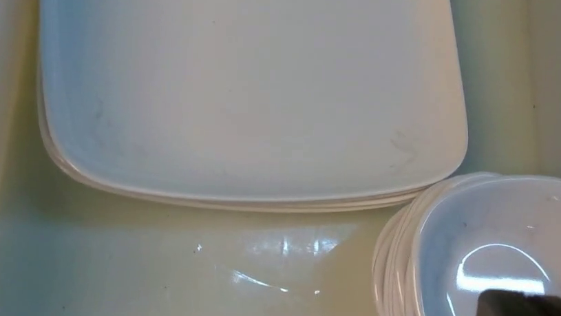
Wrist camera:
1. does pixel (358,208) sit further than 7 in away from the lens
Yep.
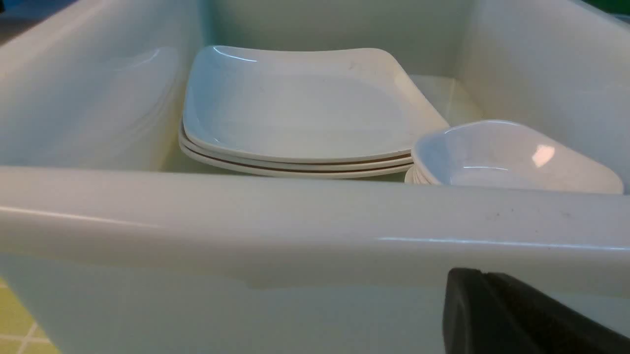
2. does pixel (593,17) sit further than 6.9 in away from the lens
Yep.
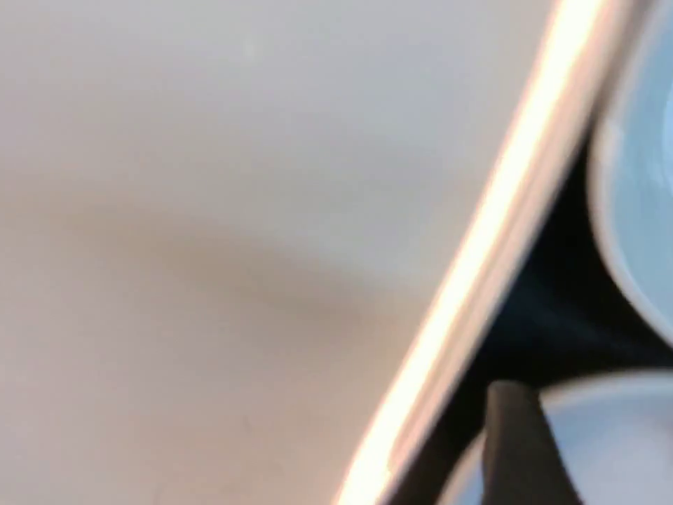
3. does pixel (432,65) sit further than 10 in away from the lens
Nope.
